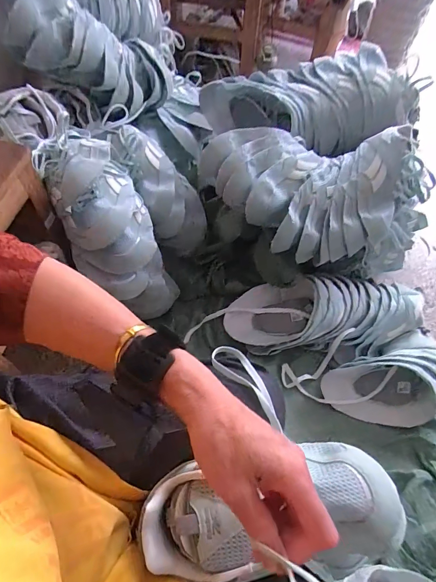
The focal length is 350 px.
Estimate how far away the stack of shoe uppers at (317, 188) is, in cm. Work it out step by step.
Edges: (197, 166), (404, 164)
True size ≈ 42.2 cm
Size in pixels = √((404 - 197)² + (166 - 164)²) = 207 px
Distance = focal length × true size / size in pixels = 350 × 42.2 / 207 = 71.4 cm
